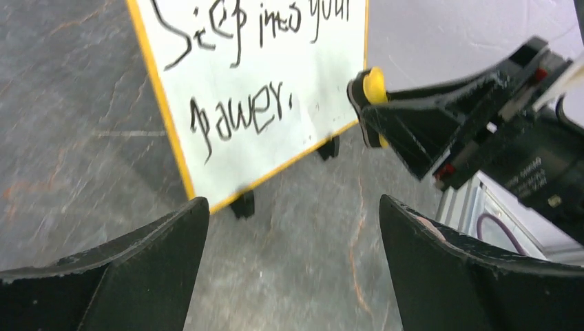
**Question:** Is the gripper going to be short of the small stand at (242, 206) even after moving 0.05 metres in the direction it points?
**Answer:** Yes

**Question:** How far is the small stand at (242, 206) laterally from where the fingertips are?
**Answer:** Left 0.054 metres

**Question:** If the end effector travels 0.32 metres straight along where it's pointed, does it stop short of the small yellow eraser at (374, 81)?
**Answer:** No

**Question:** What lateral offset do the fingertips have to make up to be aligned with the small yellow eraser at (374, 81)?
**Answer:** Right 0.069 metres

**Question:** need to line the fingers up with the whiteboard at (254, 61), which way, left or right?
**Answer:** Left

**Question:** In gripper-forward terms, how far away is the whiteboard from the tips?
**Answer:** About 0.169 metres

